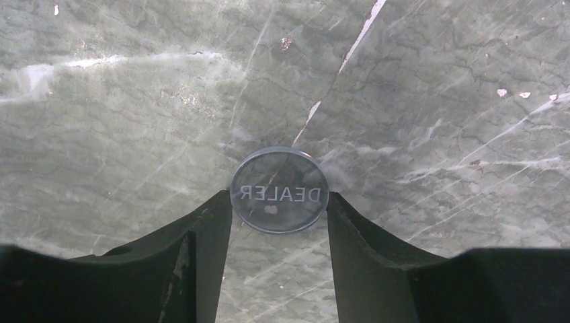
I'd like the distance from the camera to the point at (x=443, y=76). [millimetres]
~127 millimetres
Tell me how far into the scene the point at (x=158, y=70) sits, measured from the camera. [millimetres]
~125 millimetres
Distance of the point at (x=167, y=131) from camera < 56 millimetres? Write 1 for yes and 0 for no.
0
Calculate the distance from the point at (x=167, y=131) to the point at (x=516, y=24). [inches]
~6.2 inches
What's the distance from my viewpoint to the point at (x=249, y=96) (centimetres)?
~13.1 centimetres
